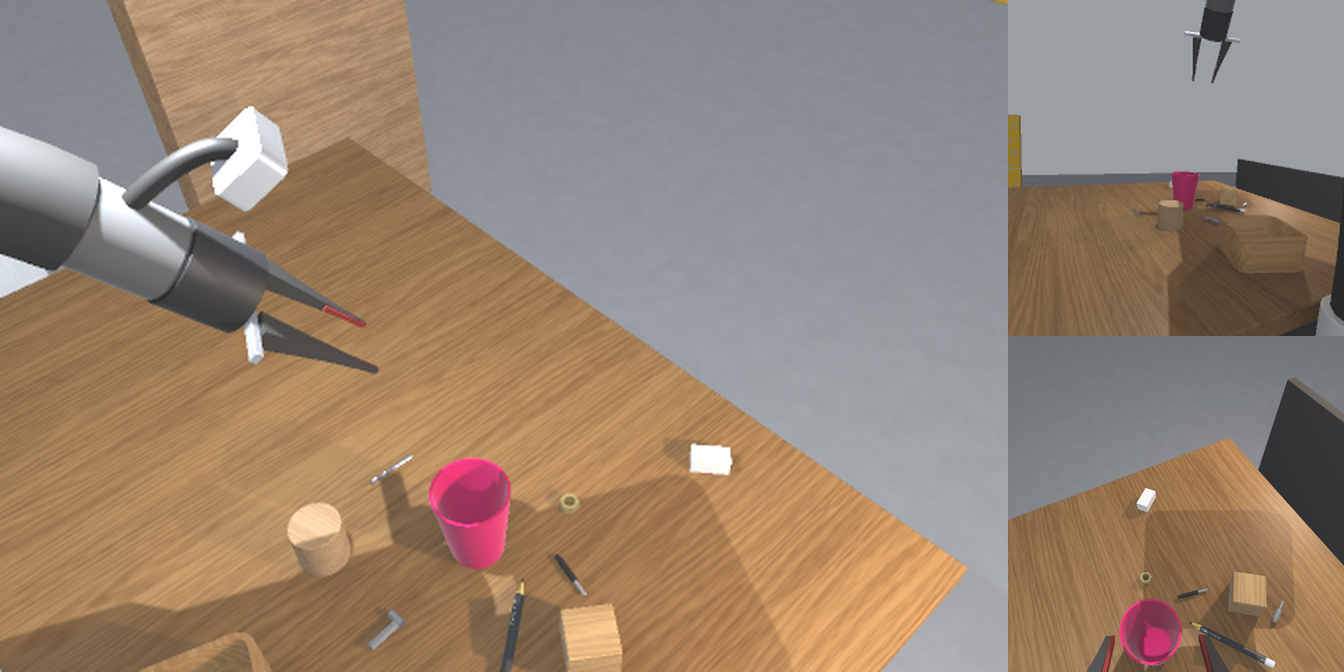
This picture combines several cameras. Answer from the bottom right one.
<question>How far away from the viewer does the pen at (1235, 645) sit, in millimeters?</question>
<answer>The camera is 481 millimeters from the pen at (1235, 645).</answer>
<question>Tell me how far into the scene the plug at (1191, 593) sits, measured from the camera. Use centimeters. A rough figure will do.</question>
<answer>About 53 centimeters from the camera.</answer>
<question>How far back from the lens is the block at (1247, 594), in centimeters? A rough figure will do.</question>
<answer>49 centimeters from the camera.</answer>
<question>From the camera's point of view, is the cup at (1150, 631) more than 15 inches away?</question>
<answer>yes</answer>
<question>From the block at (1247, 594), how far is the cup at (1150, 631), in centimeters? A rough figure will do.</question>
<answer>Just about 17 centimeters.</answer>
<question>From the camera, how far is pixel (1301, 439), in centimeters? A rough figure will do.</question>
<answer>Maybe 76 centimeters.</answer>
